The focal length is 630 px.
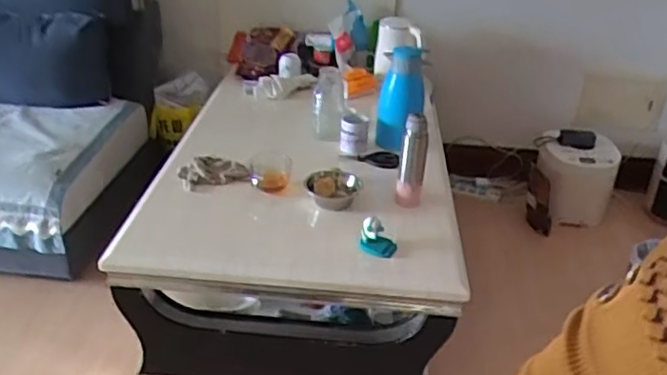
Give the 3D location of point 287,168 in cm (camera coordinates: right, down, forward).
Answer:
(-12.1, -4.9, 166.4)

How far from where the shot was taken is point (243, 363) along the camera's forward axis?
1.488m

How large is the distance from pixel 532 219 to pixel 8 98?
1.863m

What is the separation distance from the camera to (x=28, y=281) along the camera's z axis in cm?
184.6

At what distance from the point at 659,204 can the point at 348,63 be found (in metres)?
1.326

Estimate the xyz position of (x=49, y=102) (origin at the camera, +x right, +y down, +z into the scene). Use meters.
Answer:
(-0.945, -0.283, 2.107)

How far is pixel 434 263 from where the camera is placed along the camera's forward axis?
4.758ft

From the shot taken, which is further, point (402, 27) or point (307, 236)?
point (402, 27)

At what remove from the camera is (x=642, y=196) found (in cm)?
254.2

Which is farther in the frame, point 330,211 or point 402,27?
point 402,27

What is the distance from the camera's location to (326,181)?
160.3 cm

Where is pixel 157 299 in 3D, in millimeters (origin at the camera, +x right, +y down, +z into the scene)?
(-405, 258, 1461)

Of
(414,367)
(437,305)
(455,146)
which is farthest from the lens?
(455,146)

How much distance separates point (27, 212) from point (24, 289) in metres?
0.275

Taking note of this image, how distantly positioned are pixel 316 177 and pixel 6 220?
33.53 inches

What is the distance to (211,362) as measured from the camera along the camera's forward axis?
1.488 metres

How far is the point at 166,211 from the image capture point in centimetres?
146.5

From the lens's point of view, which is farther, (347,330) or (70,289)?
(70,289)

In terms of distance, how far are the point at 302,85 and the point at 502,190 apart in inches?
38.45

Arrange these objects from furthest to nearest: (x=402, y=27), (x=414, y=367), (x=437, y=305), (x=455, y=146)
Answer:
(x=455, y=146) > (x=402, y=27) > (x=414, y=367) > (x=437, y=305)

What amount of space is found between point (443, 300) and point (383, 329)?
20.7 cm

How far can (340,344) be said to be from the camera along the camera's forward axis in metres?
1.464

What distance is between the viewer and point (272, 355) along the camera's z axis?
1481 mm
